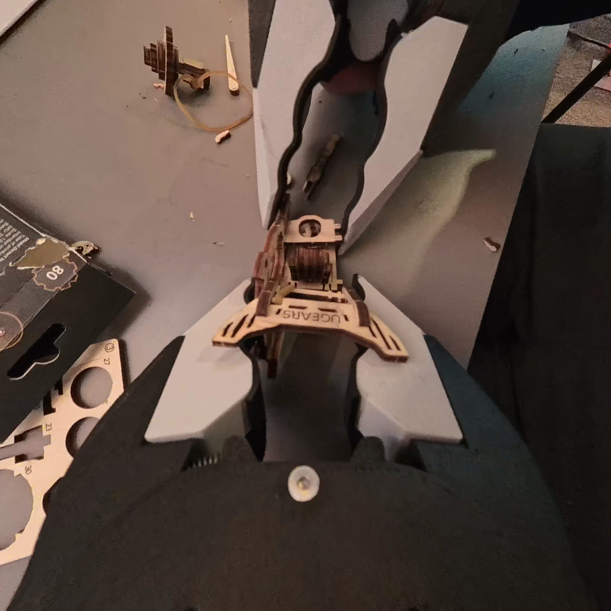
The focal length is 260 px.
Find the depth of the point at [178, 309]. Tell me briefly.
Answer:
About 150 millimeters from the camera.
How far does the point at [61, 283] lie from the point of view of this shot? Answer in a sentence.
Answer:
It's 124 millimeters away.
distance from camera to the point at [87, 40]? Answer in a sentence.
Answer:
It's about 194 millimeters away.
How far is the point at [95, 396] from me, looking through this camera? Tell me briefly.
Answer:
Roughly 137 millimeters.
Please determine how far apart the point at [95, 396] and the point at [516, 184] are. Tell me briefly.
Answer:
Straight line: 289 millimeters.
